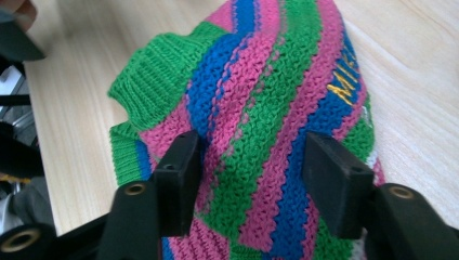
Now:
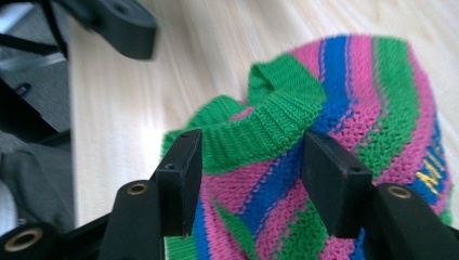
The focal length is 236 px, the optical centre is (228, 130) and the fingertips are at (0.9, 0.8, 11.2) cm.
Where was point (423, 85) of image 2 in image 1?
[328, 7]
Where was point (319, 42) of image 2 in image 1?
[232, 1]
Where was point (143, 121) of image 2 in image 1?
[97, 126]
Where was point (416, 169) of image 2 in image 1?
[327, 82]
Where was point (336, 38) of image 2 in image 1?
out of view
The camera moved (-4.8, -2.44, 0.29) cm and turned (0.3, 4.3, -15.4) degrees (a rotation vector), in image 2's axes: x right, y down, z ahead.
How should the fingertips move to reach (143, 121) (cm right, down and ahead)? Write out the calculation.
Same point in image 1: (97, 126)
Lens distortion: small
Without the rotation = (97, 126) rotated by (-0.3, -4.3, 15.4) degrees = (79, 88)
Parallax in x = 79 - 143 = -64 px
Pixels from centre = 79 - 228 = -149 px
Depth = (focal length * move right - pixels from centre * move ahead) / parallax = (236 * (-4.8) - (-149) * 0.29) / (-64) = (-1132.8 - (-43.21)) / (-64) = -1089.59 / (-64) = 17.0 cm
Right of the camera = (x - centre x) * depth / focal length = (143 - 228) * 17.0 / 236 = -6.1 cm
Down from the camera = (y - centre y) * depth / focal length = (121 - 130) * 17.0 / 236 = -0.6 cm
Offset = (right, down, depth) - fingertips = (-6.1, -0.6, 17.0) - (0.9, 0.8, 11.2) = (-7.0, -1.4, 5.8) cm
Would closing now pinch that exact spot? no
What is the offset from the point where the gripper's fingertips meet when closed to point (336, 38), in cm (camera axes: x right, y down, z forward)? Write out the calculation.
Same point in image 1: out of view, so can't triangulate
Estimated depth ≈ 14.3 cm
Right of the camera = (x - centre x) * depth / focal length = (336 - 228) * 14.3 / 236 = 6.5 cm
Down from the camera = (y - centre y) * depth / focal length = (38 - 130) * 14.3 / 236 = -5.6 cm
Offset = (right, down, depth) - fingertips = (6.5, -5.6, 14.3) - (0.9, 0.8, 11.2) = (5.6, -6.4, 3.1) cm
Would closing now pinch that exact spot? no
